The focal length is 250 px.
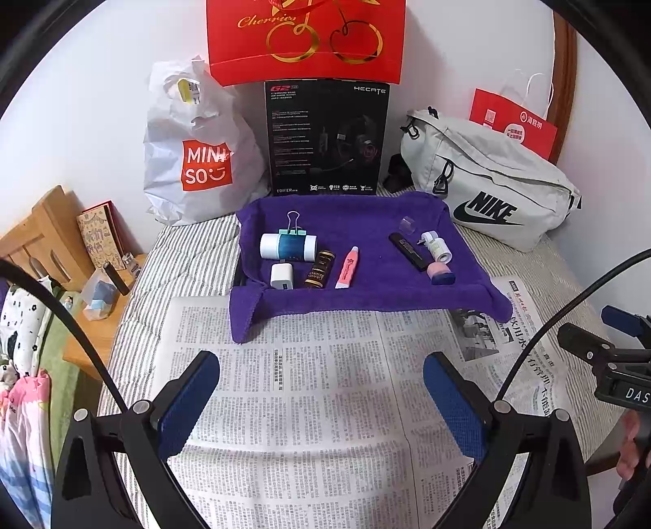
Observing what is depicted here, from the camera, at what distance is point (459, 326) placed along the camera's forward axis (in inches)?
11.24

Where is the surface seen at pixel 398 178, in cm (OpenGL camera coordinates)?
(17.0, 22.9, -49.9)

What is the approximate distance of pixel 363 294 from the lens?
0.907 feet

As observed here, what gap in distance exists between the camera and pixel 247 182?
0.404m

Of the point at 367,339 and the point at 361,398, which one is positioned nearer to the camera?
the point at 361,398

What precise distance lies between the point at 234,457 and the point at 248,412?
5.0 cm

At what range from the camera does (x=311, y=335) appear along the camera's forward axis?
280 mm

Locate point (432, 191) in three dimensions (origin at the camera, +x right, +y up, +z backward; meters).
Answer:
(0.194, 0.160, -0.387)

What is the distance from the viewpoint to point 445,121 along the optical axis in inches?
13.02

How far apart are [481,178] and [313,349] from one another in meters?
0.402

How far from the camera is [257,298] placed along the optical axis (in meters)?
0.266

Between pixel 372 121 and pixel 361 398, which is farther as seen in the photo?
pixel 372 121

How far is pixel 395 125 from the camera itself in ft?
1.488

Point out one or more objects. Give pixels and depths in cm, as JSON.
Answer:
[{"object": "newspaper", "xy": [318, 398], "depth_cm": 23.1}, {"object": "purple towel", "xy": [366, 292], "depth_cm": 27.6}, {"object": "pink tube", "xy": [347, 268], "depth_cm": 32.6}]

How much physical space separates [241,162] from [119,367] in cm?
35.3

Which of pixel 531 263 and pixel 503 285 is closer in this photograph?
pixel 503 285

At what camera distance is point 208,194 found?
14.56 inches

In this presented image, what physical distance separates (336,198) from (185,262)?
0.272m
